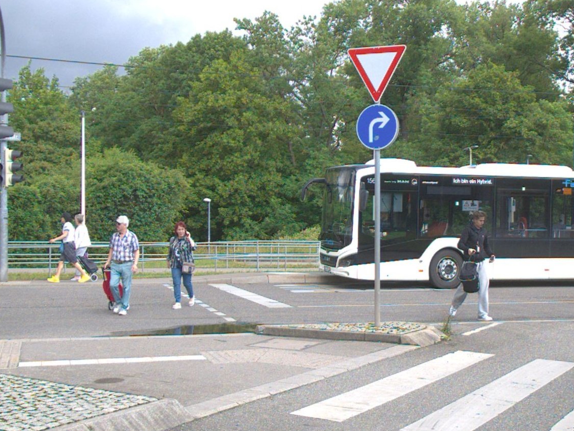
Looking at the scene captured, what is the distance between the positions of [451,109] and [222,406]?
4241 cm

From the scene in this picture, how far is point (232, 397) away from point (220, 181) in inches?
2168

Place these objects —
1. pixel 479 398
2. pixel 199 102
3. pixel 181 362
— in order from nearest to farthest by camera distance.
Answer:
1. pixel 479 398
2. pixel 181 362
3. pixel 199 102

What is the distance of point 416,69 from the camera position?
68590 mm

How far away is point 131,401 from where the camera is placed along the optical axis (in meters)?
6.57

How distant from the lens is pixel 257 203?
61881 mm

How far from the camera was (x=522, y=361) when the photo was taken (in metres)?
9.40

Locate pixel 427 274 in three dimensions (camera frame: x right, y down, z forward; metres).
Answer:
(3.44, 1.36, 19.99)

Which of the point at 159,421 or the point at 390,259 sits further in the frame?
the point at 390,259

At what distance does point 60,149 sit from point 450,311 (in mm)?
49445

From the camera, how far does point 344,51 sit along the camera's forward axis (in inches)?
447

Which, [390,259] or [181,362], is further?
[390,259]

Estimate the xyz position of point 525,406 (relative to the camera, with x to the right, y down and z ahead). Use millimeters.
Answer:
(2097, 1598, 7090)

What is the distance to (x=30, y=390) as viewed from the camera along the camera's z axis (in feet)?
22.8

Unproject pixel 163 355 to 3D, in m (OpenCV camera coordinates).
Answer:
(-1.43, 1.55, 9.58)

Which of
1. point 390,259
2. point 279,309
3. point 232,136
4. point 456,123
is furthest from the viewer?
point 232,136

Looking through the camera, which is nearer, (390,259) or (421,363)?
(421,363)

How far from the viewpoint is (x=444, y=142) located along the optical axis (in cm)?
4836

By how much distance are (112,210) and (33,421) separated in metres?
36.2

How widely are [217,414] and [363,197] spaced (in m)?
13.2

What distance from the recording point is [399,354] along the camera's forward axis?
386 inches

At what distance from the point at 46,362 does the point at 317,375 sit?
3023mm

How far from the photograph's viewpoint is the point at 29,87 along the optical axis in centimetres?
6707
